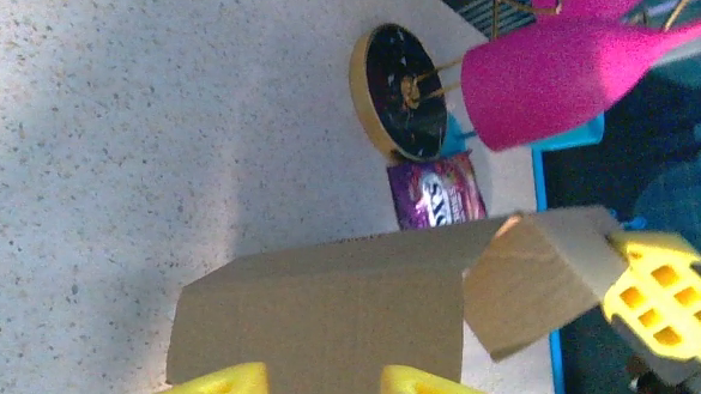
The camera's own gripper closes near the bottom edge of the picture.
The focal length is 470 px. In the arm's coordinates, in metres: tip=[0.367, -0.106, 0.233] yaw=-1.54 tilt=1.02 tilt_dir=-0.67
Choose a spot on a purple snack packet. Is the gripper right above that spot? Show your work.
Purple snack packet: pixel (437, 193)
Going straight down, the gripper lands at: (24, 351)
Error right in the image: about 0.363 m
Error up in the image: about 0.156 m
Image right, in the arm's axes = (cos(yaw), sin(yaw)) = (cos(-1.54), sin(-1.54)) = (0.031, -1.000)
Image up, in the arm's axes = (-sin(yaw), cos(yaw)) = (1.000, 0.031)
Move = error right * image right + error up * image up = 0.363 * (0.031, -1.000) + 0.156 * (1.000, 0.031) = (0.167, -0.358) m
Target = tip + move = (0.367, -0.106) + (0.167, -0.358) = (0.534, -0.464) m
Length of the move = sqrt(0.167^2 + (-0.358)^2) = 0.395 m
Lined up (within 0.02 m)? 0.395 >= 0.02, so no
